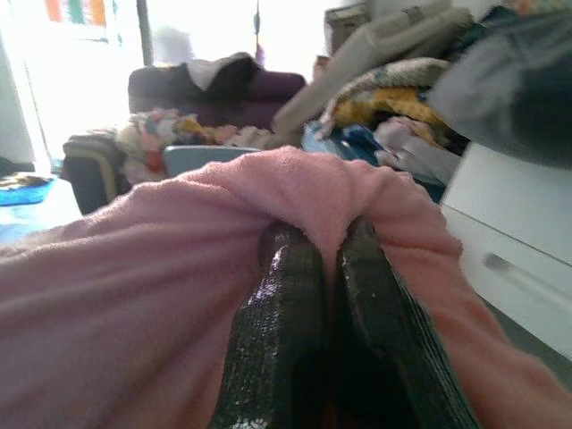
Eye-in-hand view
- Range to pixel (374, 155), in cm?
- Pixel (374, 155) sits about 86.3 cm away.
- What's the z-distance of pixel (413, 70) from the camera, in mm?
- Roughly 833 mm.
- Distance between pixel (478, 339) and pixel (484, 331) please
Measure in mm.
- I get 11 mm.
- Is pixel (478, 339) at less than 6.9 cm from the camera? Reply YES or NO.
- NO
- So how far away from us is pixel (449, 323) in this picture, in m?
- The depth is 0.093 m.
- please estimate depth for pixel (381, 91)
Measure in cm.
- Maybe 93.5 cm.
